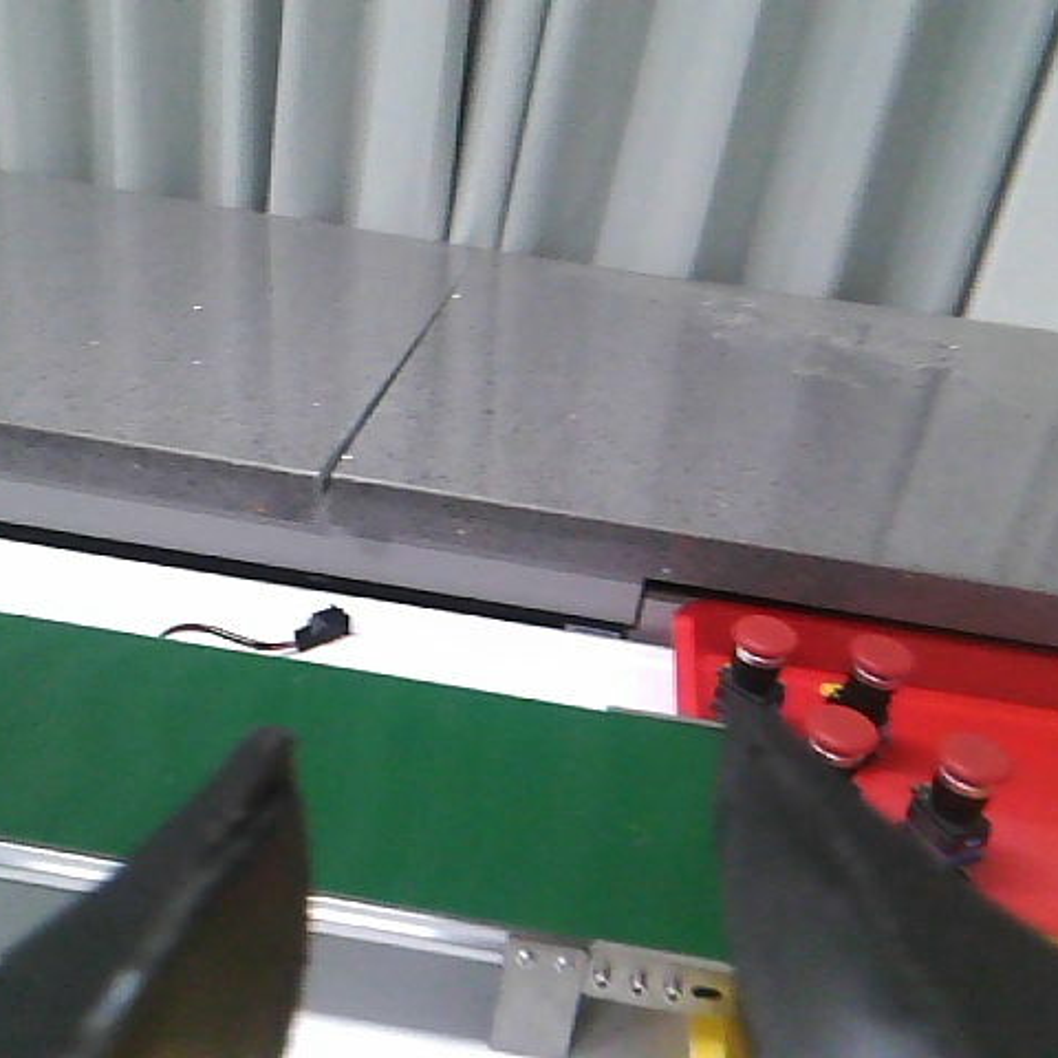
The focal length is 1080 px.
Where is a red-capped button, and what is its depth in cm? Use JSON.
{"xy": [765, 640], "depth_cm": 62.6}
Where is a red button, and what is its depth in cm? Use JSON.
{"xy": [880, 660], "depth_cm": 61.6}
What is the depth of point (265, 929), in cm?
9.3
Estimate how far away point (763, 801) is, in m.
0.093
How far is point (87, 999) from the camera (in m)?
0.067
